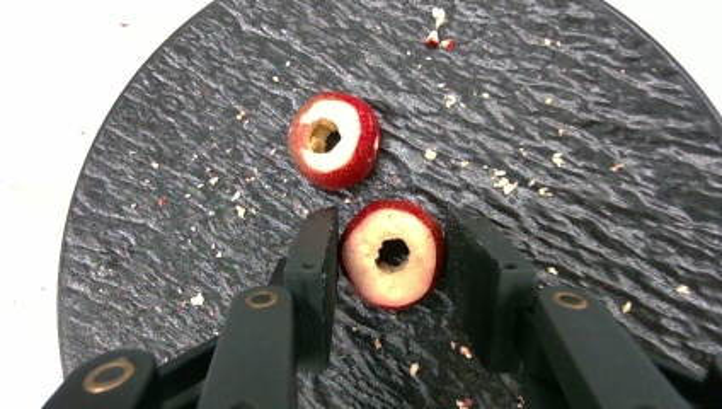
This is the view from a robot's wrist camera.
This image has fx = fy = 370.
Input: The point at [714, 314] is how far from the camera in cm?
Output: I'd estimate 9.0cm.
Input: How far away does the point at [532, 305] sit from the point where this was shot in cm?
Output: The depth is 6.9cm.
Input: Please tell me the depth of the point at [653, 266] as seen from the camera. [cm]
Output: Looks like 9.6cm.
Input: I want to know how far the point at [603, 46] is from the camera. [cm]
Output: About 10.0cm from the camera.
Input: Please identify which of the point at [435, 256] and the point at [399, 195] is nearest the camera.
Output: The point at [435, 256] is nearer the lens.
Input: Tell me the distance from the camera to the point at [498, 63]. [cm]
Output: Estimated at 11.1cm.
